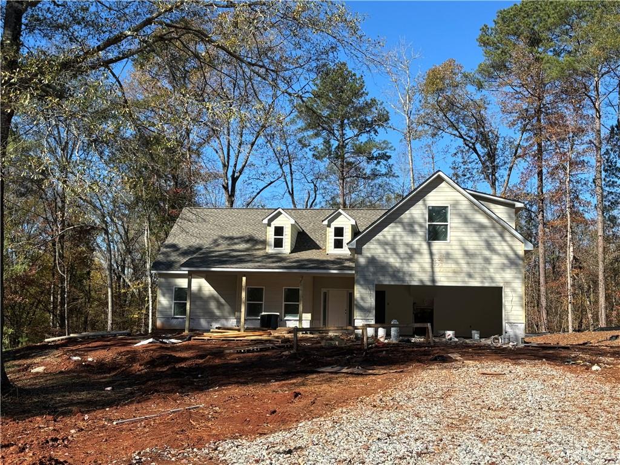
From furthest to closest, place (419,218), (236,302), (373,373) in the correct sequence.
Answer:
(236,302), (419,218), (373,373)

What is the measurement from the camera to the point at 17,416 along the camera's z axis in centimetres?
852

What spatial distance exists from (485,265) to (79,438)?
48.0 feet

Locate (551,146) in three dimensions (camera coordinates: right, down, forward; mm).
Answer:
(12295, -4385, 27734)

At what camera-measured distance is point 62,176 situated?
8.17 meters

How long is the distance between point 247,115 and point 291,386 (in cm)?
486

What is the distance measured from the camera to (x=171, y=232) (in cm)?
2547

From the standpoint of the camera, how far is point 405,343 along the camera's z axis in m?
16.8

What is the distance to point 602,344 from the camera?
17125mm

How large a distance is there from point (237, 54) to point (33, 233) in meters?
22.5

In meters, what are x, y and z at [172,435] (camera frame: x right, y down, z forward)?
(-1.76, 2.59, 6.97)

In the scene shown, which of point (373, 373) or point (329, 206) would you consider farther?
point (329, 206)

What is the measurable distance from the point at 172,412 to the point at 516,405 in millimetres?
5181

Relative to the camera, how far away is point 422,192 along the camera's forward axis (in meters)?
19.1

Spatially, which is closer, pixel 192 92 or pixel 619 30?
pixel 192 92

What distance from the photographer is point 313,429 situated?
22.7ft

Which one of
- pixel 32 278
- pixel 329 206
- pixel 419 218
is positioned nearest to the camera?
pixel 419 218

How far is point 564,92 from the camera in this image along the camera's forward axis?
27.2 meters

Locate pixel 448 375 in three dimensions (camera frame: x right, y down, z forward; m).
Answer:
(2.73, 2.81, 10.71)

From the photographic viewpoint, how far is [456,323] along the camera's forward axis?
22.8 m

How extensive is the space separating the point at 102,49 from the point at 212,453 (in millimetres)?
7084

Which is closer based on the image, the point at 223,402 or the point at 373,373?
the point at 223,402

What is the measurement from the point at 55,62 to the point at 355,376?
7674 millimetres
